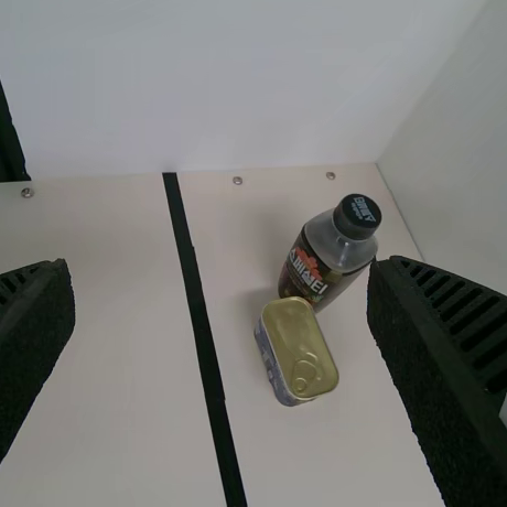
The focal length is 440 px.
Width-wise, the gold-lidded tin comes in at 2.5 inches.
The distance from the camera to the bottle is 15.5 inches.
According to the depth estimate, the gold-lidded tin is 16.6 inches from the camera.
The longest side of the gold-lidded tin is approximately 4.0 inches.
